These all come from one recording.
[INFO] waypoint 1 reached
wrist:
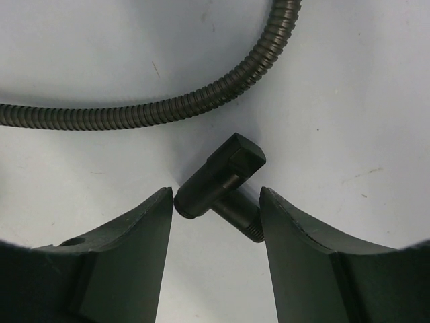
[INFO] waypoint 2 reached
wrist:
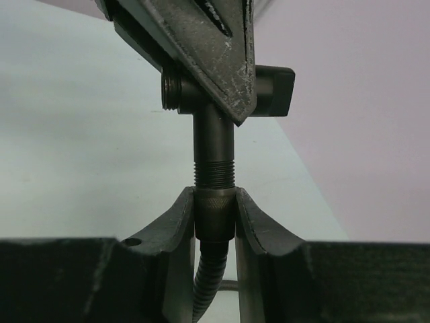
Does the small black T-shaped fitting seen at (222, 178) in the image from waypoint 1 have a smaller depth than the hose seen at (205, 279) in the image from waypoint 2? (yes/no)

No.

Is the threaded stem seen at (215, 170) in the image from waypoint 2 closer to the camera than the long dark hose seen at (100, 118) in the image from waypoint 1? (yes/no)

Yes.

